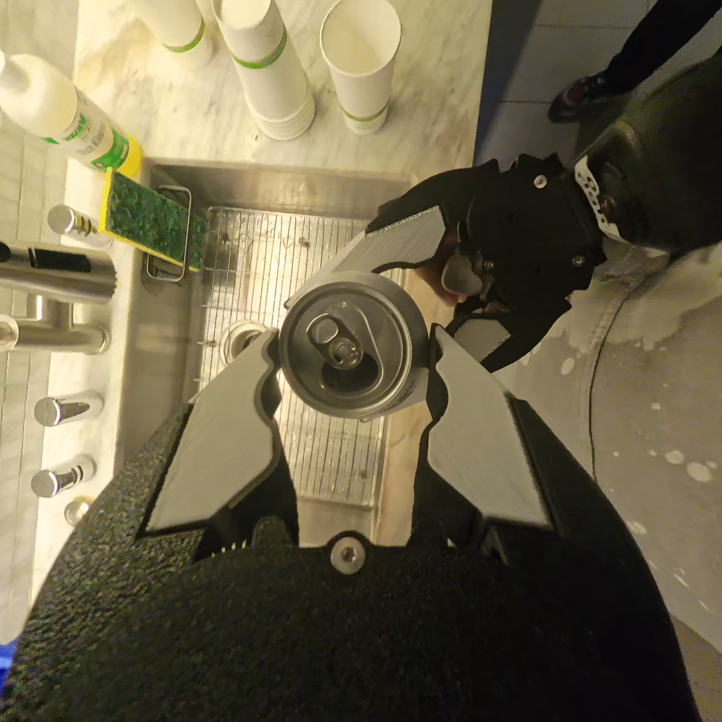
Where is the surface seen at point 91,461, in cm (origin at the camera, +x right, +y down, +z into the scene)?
(-42.5, 15.7, 48.0)

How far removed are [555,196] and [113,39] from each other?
0.703m

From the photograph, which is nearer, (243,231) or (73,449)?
(73,449)

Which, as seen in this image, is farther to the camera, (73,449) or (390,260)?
(73,449)

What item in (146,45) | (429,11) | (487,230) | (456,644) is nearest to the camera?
(456,644)

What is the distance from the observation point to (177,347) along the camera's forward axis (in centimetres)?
60.5

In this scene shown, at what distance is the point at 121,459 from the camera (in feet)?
1.626

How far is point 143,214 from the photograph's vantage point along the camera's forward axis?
461 millimetres

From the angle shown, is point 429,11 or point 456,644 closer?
point 456,644

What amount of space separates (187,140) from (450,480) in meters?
0.604

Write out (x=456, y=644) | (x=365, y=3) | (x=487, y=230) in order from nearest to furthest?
(x=456, y=644) → (x=487, y=230) → (x=365, y=3)

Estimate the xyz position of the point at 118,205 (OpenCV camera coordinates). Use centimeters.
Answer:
(-34.4, -22.1, 43.0)

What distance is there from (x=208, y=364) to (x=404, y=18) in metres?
0.663

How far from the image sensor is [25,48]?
1.337 ft

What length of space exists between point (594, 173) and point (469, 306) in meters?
0.099

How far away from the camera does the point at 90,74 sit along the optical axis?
46.8 cm

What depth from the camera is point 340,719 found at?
1.45 inches

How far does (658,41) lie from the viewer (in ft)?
2.901

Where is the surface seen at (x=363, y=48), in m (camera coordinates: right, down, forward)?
(0.003, -0.377, 0.365)

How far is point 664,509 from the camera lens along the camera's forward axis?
0.197 m

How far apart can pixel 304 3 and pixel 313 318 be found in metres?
0.601

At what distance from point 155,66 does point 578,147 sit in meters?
1.472

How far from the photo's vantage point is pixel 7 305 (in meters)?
0.421
